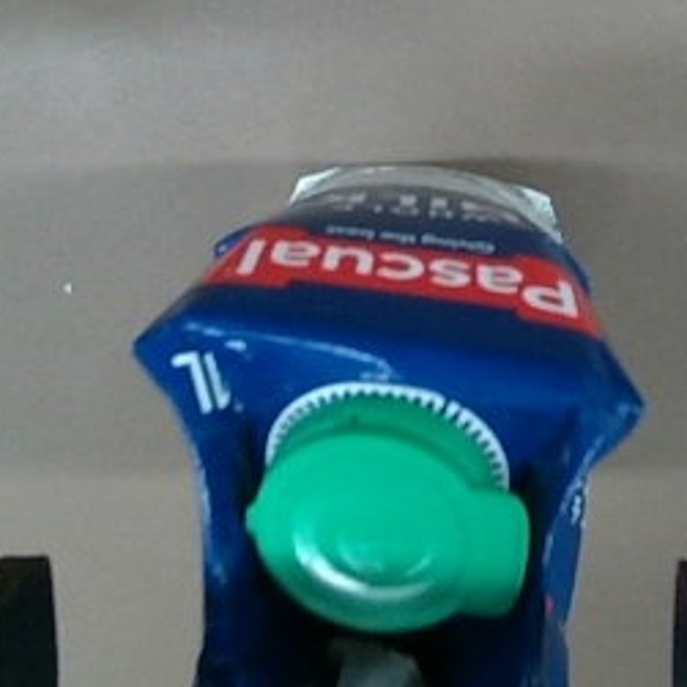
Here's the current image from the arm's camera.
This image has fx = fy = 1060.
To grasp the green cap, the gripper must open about 1.4 in.
